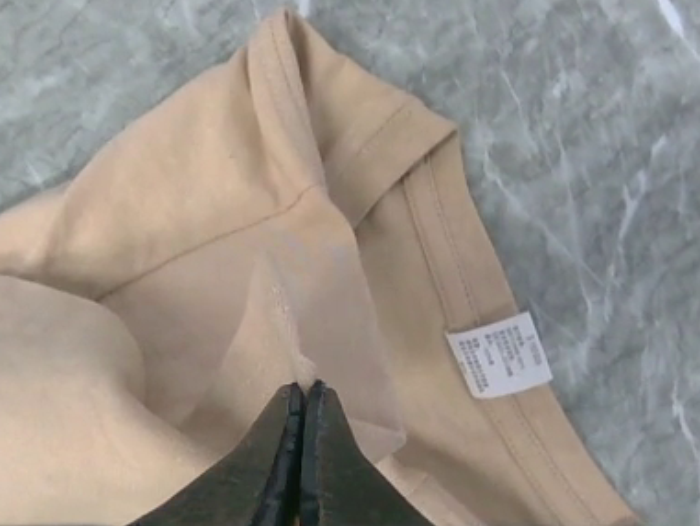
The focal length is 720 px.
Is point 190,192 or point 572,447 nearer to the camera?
point 190,192

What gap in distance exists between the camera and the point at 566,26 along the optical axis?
0.277 meters

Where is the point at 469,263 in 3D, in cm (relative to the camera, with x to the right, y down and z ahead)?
(4.4, 0.1, 26.8)

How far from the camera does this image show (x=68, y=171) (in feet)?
0.845

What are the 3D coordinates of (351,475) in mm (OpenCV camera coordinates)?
(0, 28, 94)

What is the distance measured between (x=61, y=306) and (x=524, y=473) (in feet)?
0.585

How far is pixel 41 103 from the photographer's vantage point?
257 mm

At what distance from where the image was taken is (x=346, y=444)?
0.108 metres

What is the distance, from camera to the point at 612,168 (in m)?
0.278

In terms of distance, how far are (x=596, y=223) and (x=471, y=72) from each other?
0.073m

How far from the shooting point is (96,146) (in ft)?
0.849

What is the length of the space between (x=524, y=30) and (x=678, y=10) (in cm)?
6.0

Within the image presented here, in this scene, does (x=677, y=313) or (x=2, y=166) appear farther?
(x=677, y=313)

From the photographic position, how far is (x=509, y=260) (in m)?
0.274

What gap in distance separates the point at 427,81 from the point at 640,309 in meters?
0.118

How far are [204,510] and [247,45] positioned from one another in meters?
0.205

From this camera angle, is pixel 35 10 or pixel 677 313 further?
pixel 677 313

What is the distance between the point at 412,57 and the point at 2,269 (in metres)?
0.163

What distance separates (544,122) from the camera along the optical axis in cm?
27.5

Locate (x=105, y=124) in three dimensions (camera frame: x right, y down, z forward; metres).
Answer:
(-0.087, -0.049, 0.259)

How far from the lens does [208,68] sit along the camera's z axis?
26.3 cm
